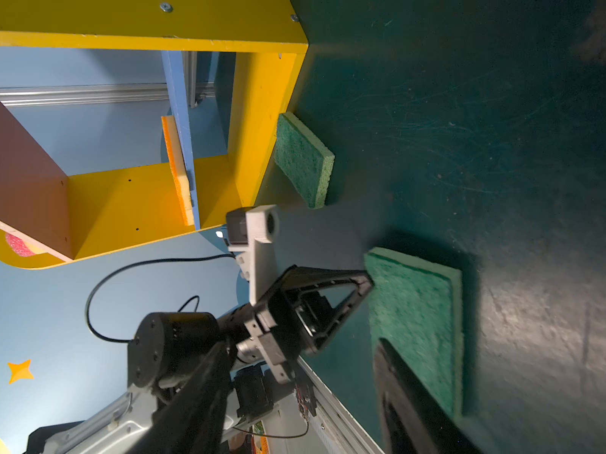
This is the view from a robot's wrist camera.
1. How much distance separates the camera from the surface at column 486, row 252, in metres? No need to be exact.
Around 0.16 m.
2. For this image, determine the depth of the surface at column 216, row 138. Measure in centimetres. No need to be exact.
Around 84 cm.
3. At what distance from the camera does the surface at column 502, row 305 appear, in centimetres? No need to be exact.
Around 16 cm.
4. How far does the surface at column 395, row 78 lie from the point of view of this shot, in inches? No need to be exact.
Around 7 in.
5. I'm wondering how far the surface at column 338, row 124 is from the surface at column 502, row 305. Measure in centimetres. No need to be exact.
Around 19 cm.
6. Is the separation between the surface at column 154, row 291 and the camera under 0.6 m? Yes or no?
No.
